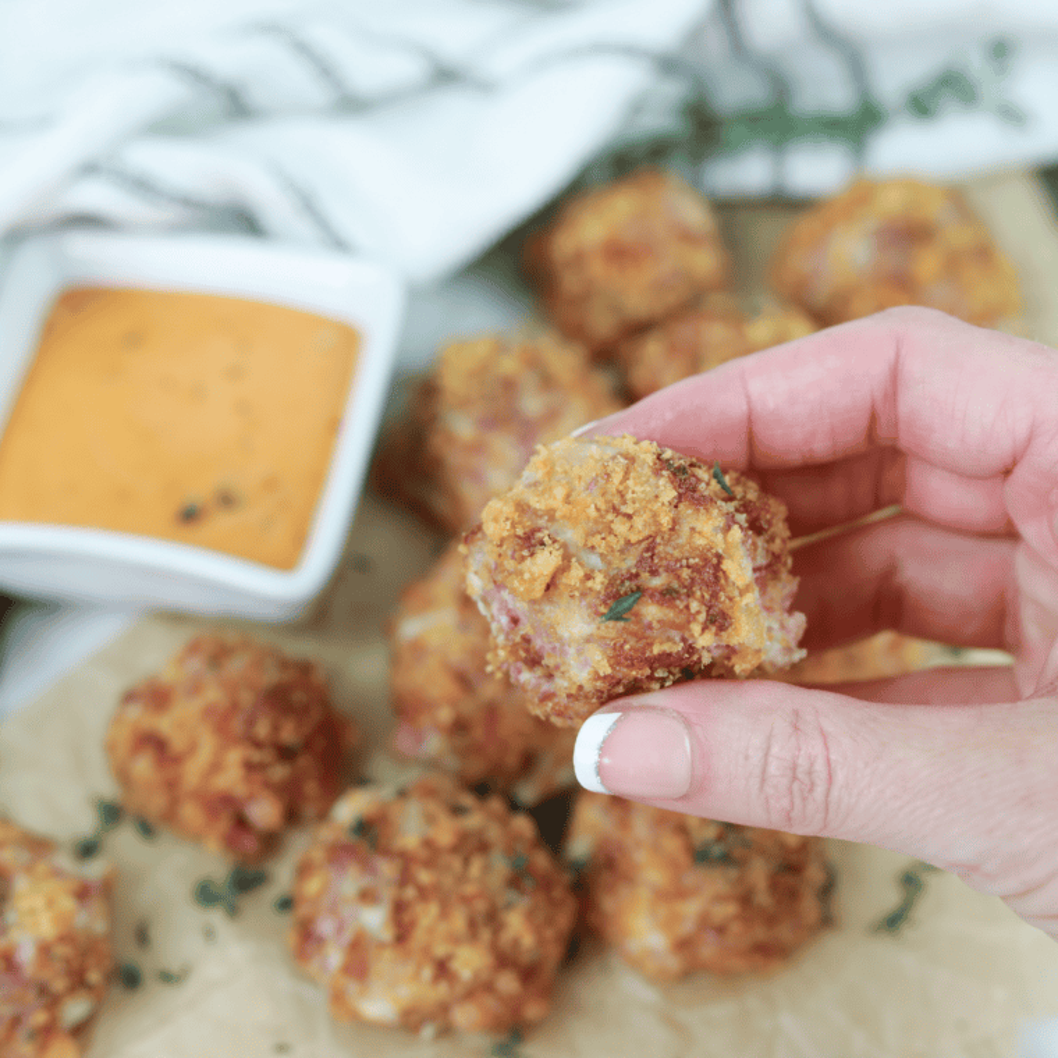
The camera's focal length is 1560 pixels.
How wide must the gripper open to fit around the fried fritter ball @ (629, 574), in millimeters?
42 mm
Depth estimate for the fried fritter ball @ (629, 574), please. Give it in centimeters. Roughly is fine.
20 cm
